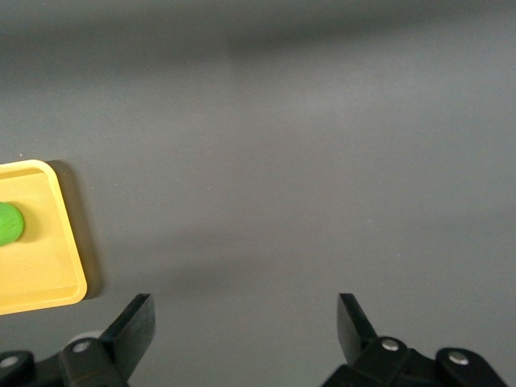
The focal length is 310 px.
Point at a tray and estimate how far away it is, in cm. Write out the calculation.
Position in the image: (42, 274)
Edge pixels: (43, 162), (43, 307)
Span in the image = 307 - 162 = 145 px
Actual span ~ 26.0 cm
Depth = focal length * actual span / span in the image = 310 * 26.0 / 145 = 55.6 cm
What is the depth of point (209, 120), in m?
0.521
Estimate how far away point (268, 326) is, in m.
0.588
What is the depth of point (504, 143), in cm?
52.8
